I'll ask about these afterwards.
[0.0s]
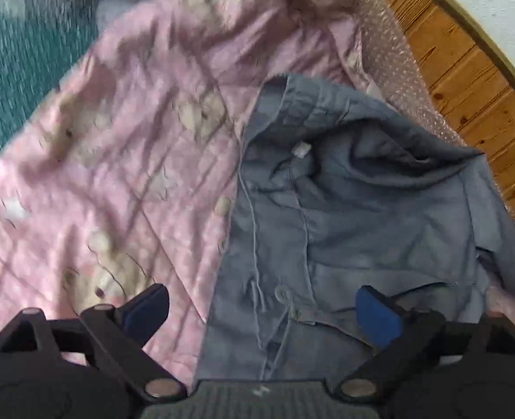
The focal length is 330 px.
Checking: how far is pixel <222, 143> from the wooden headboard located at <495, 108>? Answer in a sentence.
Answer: A straight line from pixel <222, 143> to the wooden headboard located at <495, 108> would be 430 millimetres long.
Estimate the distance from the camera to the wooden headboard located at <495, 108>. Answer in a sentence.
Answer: The distance between the lens and the wooden headboard located at <495, 108> is 406 millimetres.
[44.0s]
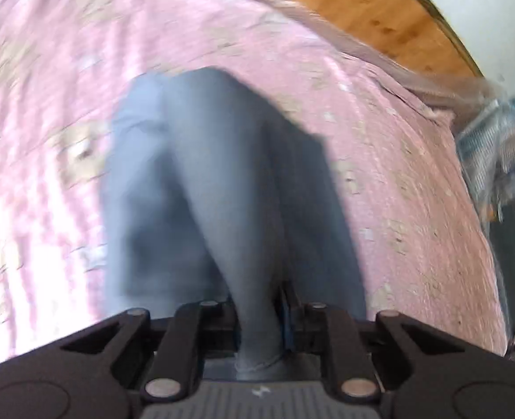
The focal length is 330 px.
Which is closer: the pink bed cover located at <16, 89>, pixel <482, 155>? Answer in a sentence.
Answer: From the camera's viewpoint, the closer of the pink bed cover located at <16, 89> and pixel <482, 155> is the pink bed cover located at <16, 89>.
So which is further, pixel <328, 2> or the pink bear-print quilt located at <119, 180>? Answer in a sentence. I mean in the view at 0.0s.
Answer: Between the pink bear-print quilt located at <119, 180> and pixel <328, 2>, the one that lies farther from the camera is pixel <328, 2>.
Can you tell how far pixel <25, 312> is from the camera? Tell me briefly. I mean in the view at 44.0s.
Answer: The camera sees pixel <25, 312> at a depth of 148 millimetres.
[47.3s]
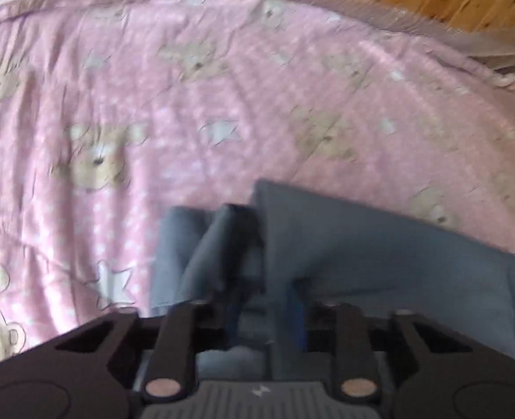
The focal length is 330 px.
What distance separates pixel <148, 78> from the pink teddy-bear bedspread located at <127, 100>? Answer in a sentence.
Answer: The straight-line distance between pixel <148, 78> and the pink teddy-bear bedspread located at <127, 100> is 30 millimetres.
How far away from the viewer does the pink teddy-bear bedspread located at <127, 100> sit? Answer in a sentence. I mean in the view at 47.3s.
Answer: The distance between the camera and the pink teddy-bear bedspread located at <127, 100> comes out to 221 millimetres.
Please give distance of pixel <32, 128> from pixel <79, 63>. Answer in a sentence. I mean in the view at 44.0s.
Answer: Measured in 3D, the distance from pixel <32, 128> to pixel <79, 63> is 76 millimetres.
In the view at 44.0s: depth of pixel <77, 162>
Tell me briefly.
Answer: From the lens, pixel <77, 162> is about 199 millimetres away.
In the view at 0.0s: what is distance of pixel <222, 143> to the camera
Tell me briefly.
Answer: Pixel <222, 143> appears at a camera distance of 286 millimetres.
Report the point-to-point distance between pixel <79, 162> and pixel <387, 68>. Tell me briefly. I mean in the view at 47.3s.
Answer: The distance from pixel <79, 162> to pixel <387, 68> is 379 millimetres.
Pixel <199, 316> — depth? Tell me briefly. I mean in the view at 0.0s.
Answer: Pixel <199, 316> has a depth from the camera of 209 millimetres.
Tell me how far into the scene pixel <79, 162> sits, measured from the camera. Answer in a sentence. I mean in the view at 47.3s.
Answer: The estimated depth of pixel <79, 162> from the camera is 180 millimetres.
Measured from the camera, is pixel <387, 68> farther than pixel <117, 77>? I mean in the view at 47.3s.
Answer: yes
